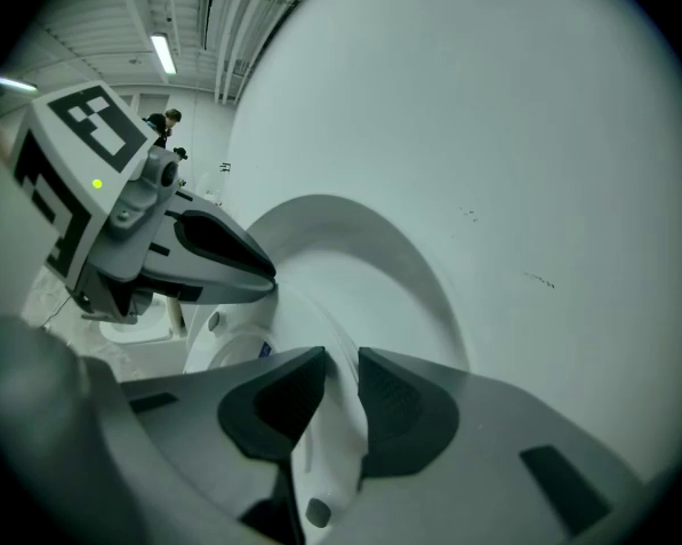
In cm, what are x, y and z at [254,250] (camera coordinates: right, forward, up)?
(-8.3, 15.3, 2.0)

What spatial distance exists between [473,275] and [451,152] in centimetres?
7.9

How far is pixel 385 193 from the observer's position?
125 mm

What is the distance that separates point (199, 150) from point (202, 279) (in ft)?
13.996

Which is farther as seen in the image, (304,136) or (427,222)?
(304,136)

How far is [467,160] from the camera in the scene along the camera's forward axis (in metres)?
0.077

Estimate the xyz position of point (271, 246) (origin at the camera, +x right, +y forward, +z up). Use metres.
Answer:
(-0.078, 0.184, 0.029)

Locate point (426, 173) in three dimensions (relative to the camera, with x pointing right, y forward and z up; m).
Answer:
(0.058, 0.098, 0.067)

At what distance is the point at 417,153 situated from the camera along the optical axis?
0.102m

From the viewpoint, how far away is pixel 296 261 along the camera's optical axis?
17.5 cm

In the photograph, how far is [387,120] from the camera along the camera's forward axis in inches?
4.62

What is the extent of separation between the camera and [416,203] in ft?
0.345

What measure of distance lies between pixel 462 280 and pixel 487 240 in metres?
0.026

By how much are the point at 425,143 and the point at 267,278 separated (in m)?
0.169

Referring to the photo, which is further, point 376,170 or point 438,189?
point 376,170

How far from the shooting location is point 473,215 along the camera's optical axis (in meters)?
0.079

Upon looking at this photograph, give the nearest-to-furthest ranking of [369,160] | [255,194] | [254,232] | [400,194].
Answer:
1. [400,194]
2. [369,160]
3. [254,232]
4. [255,194]

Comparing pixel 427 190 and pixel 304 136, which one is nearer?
pixel 427 190

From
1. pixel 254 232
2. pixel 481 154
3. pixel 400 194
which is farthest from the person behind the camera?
pixel 254 232

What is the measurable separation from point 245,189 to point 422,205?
0.772 m

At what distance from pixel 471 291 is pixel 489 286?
0.010 m

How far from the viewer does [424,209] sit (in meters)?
0.101

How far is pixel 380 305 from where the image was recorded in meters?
0.119
